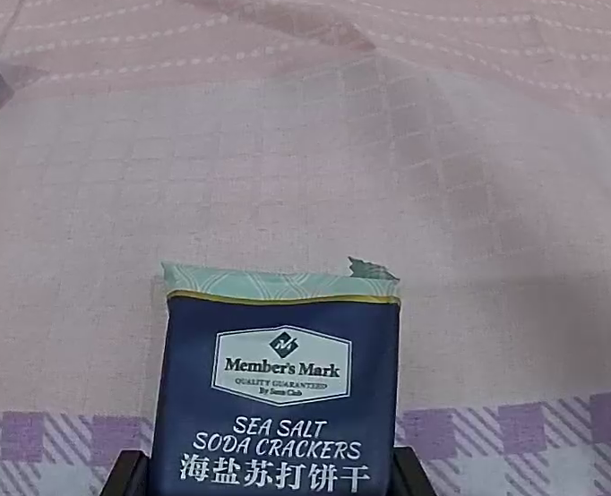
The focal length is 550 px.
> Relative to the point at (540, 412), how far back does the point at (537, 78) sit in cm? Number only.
6.7
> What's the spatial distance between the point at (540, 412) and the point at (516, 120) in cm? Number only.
9.9
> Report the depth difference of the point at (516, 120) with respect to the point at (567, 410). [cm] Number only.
5.2
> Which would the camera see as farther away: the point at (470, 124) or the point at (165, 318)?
point at (470, 124)
